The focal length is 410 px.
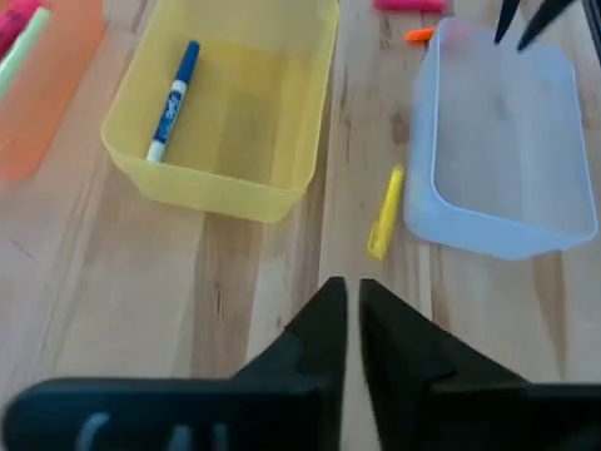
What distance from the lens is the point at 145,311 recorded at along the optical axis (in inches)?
10.43

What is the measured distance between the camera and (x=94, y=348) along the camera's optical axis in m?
0.252

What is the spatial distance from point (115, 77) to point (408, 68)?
26.5 centimetres

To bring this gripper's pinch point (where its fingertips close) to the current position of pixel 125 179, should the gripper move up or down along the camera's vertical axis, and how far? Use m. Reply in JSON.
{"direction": "up", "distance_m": 0.053}

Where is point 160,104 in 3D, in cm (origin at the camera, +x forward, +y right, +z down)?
(32.2, -10.8, -9.4)

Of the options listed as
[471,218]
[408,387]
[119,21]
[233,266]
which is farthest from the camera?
[119,21]

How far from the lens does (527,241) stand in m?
0.280

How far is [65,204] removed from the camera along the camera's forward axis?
0.935ft

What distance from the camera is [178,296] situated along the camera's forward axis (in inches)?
10.72

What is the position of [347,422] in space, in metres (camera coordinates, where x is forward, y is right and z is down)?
(0.257, 0.030, 0.127)

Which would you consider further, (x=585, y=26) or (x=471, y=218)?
(x=585, y=26)

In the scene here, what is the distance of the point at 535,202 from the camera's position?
34.5 centimetres

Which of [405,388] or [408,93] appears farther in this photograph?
[408,93]

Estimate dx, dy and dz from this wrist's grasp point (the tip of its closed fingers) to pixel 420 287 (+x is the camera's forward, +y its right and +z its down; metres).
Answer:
(0.195, 0.075, 0.027)

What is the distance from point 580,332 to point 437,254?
0.430 feet

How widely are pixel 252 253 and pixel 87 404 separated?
25.8 centimetres

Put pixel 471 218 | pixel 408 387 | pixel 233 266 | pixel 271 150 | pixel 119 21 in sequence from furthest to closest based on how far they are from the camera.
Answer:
1. pixel 119 21
2. pixel 271 150
3. pixel 233 266
4. pixel 471 218
5. pixel 408 387

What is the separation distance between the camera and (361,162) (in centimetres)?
34.1

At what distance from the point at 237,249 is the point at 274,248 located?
2.7 centimetres

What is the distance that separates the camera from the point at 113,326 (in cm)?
25.8

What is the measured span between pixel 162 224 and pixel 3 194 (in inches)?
4.12

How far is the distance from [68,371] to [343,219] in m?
0.206

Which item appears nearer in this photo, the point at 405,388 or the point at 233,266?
the point at 405,388

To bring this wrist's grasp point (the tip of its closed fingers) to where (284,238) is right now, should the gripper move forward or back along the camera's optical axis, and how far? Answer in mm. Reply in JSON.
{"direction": "forward", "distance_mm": 193}

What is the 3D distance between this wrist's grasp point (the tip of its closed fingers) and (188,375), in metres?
0.183

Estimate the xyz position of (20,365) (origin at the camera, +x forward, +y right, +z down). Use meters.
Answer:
(0.242, -0.163, 0.081)

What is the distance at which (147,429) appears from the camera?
3.6 cm
